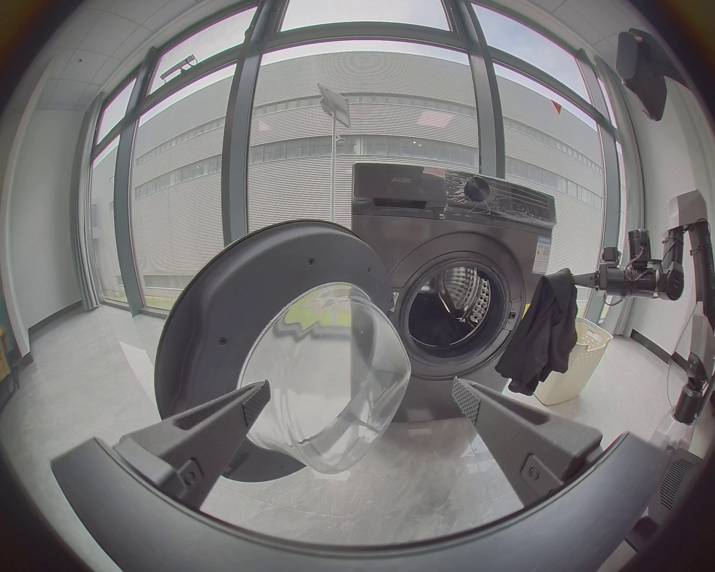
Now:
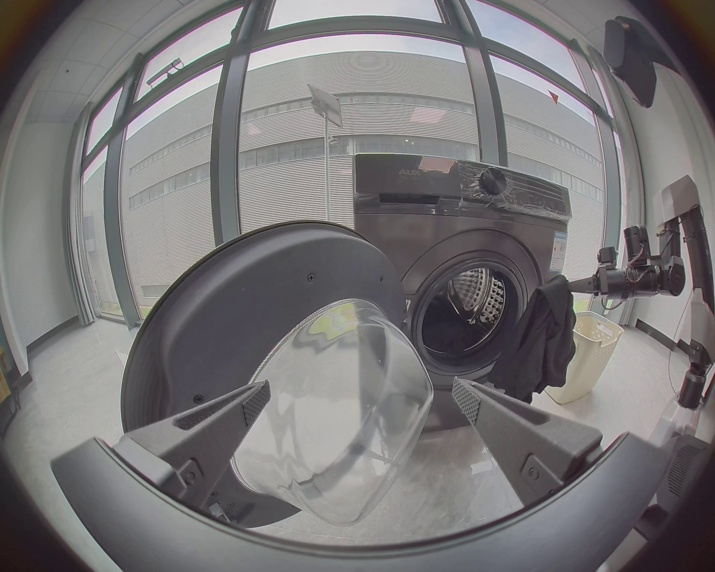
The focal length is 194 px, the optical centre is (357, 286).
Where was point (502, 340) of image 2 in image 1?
[485, 335]
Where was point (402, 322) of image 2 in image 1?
[389, 310]
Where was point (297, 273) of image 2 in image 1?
[300, 261]
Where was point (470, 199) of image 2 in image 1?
[455, 205]
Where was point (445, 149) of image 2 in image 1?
[452, 152]
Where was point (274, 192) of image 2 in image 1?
[281, 187]
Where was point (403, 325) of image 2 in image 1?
[389, 313]
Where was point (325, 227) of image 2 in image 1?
[326, 225]
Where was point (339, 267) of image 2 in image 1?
[333, 258]
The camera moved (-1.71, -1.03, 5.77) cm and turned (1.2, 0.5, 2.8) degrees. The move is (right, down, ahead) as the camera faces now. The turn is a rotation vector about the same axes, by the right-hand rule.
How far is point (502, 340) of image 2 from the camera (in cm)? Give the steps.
Match in image 1: (485, 335)
Lens distortion: too large to triangulate
Depth by eye ≈ 46.6 cm
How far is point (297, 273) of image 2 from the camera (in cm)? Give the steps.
Match in image 1: (300, 261)
Lens distortion: small
With the camera's turn undone = (300, 261) rotated by (-1.2, -0.5, -2.8) degrees = (297, 268)
Shift in y = 268 − 273 = -5 px, too small to triangulate
Depth by eye ≈ 15.6 cm
